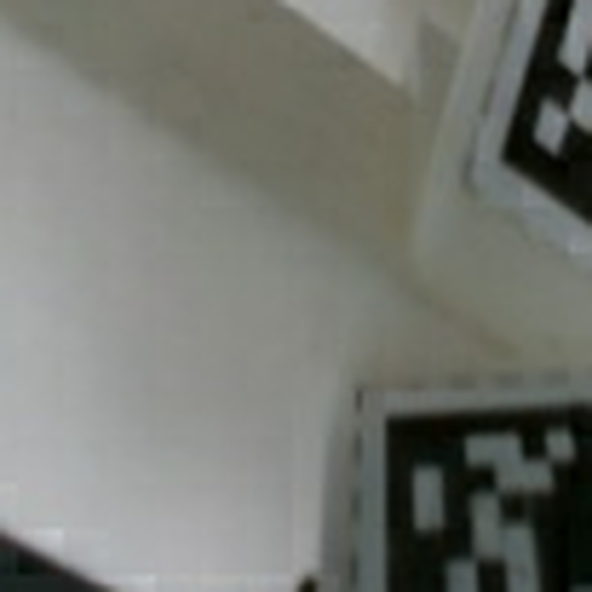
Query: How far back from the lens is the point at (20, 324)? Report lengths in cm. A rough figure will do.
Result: 11 cm
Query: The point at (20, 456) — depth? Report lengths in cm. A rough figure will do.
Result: 11 cm
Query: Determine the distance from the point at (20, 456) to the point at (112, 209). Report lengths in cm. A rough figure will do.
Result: 2 cm
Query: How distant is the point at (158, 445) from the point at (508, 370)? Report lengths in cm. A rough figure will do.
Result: 4 cm
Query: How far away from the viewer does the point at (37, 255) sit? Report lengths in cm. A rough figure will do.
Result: 11 cm
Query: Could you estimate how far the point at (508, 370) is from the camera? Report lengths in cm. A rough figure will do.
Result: 10 cm
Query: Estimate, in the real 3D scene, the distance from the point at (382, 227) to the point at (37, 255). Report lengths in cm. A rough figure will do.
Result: 4 cm
